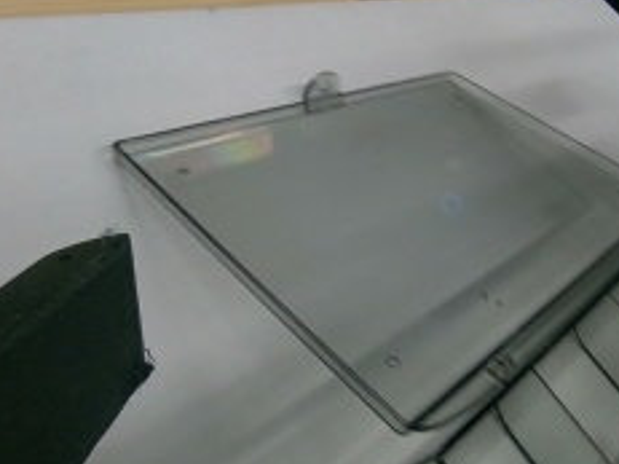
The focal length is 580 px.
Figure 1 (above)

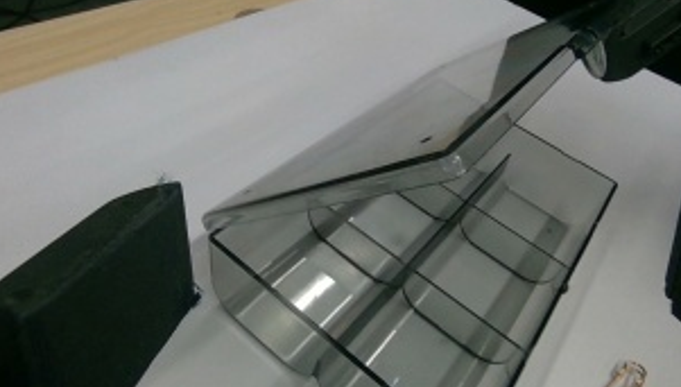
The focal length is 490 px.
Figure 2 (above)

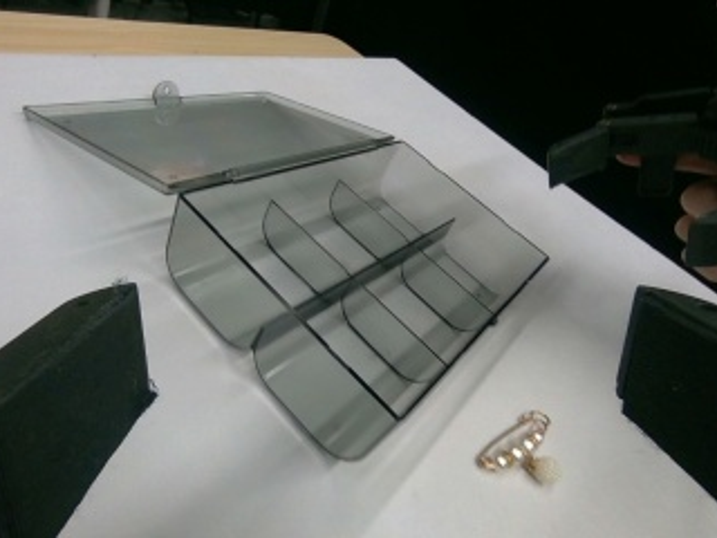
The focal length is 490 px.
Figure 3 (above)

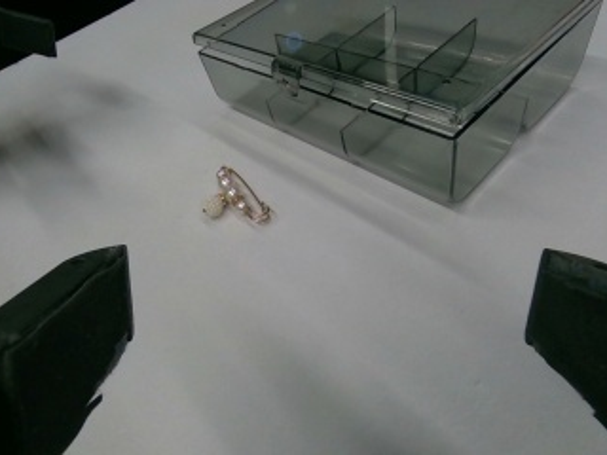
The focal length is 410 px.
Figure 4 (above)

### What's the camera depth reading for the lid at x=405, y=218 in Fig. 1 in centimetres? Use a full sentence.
The lid at x=405, y=218 in Fig. 1 lies at roughly 22.2 cm from the camera.

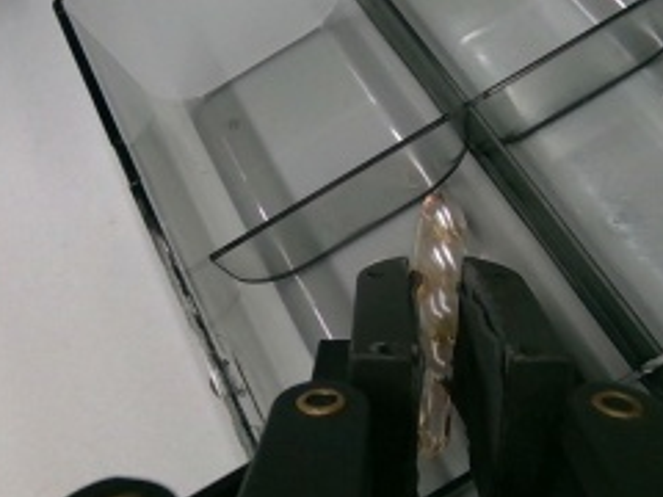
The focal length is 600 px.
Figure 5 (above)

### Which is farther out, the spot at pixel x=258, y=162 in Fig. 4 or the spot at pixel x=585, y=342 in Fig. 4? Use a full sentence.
Of the spot at pixel x=258, y=162 in Fig. 4 and the spot at pixel x=585, y=342 in Fig. 4, the one sitting further away is the spot at pixel x=258, y=162 in Fig. 4.

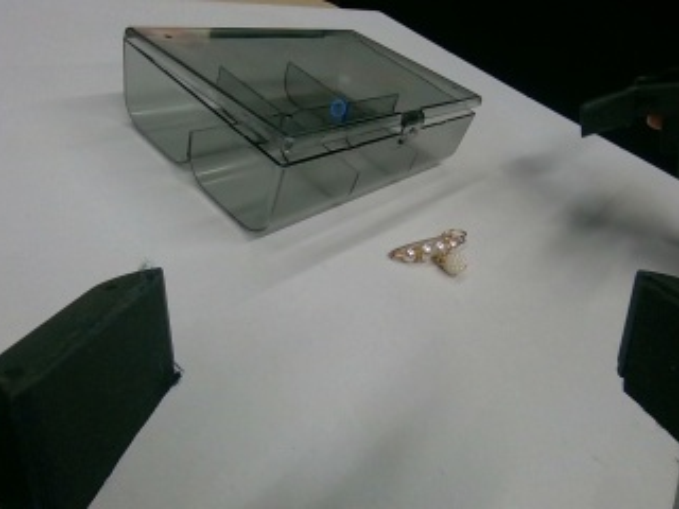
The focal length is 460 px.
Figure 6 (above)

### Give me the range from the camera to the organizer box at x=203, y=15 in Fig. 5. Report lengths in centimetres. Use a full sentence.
The organizer box at x=203, y=15 in Fig. 5 appears at a camera distance of 14.4 cm.

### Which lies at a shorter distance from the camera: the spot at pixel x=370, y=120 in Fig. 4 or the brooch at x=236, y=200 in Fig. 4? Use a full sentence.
Of the two, the spot at pixel x=370, y=120 in Fig. 4 and the brooch at x=236, y=200 in Fig. 4, the one nearest the camera is the spot at pixel x=370, y=120 in Fig. 4.

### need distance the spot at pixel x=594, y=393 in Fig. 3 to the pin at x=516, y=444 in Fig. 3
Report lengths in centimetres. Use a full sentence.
The distance of the spot at pixel x=594, y=393 in Fig. 3 from the pin at x=516, y=444 in Fig. 3 is about 9.1 cm.

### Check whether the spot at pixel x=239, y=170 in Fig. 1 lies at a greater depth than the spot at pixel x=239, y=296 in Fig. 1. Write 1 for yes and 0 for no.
1

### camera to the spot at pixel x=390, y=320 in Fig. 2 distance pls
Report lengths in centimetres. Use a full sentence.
Seen from the camera, the spot at pixel x=390, y=320 in Fig. 2 lies at a depth of 23.2 cm.

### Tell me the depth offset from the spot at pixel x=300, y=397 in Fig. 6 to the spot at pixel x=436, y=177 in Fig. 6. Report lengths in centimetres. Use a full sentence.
The depth of the spot at pixel x=436, y=177 in Fig. 6 exceeds that of the spot at pixel x=300, y=397 in Fig. 6 by 15.7 cm.

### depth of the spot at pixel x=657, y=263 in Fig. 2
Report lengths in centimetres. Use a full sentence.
The distance from the camera to the spot at pixel x=657, y=263 in Fig. 2 is 28.6 cm.

